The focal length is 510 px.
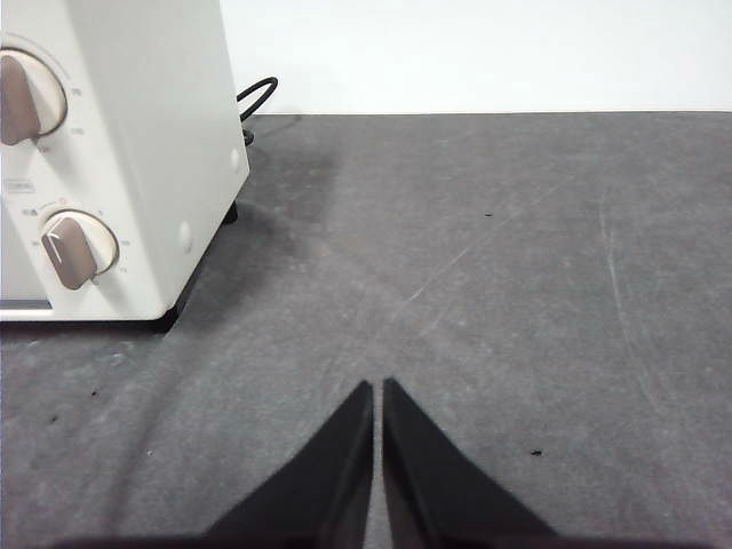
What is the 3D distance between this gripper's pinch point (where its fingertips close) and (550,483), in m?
0.15

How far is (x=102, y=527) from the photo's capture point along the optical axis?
220 mm

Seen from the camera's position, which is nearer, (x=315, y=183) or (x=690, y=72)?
(x=315, y=183)

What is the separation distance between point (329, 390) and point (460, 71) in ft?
1.67

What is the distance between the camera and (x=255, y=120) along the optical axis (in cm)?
68.3

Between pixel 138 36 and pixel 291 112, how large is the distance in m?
0.45

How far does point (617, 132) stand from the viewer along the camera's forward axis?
61.9 cm

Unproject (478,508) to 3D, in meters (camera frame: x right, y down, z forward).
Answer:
(0.014, 0.032, 0.071)

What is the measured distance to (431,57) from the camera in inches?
25.51

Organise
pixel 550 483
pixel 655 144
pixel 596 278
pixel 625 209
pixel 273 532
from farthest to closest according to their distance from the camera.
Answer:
pixel 655 144 → pixel 625 209 → pixel 596 278 → pixel 550 483 → pixel 273 532

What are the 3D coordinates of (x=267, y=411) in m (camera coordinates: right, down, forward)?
(-0.057, 0.073, 0.272)

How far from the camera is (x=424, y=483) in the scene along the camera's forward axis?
0.253ft

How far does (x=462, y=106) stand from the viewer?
68.0cm

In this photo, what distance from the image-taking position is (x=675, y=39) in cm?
62.3

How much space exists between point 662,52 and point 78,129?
0.66m

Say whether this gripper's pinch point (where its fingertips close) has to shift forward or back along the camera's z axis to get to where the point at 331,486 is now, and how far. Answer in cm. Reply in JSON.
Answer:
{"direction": "back", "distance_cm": 4.6}

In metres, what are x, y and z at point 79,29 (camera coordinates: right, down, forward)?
(-0.120, -0.100, 0.211)

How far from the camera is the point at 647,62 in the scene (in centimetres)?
63.9

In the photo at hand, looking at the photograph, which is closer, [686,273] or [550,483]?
[550,483]

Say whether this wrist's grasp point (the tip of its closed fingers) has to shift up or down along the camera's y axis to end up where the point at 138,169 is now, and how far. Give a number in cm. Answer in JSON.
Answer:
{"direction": "up", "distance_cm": 8.1}

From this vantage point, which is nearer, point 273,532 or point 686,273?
point 273,532

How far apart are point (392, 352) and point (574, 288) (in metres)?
0.14

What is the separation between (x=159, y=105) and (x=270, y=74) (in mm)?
419

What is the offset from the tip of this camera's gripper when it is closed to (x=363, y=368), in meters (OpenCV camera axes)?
(-0.008, 0.026, 0.173)

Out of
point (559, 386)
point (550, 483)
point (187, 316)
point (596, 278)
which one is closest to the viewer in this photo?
point (550, 483)

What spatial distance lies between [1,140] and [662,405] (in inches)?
13.15

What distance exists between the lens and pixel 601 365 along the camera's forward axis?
11.58 inches
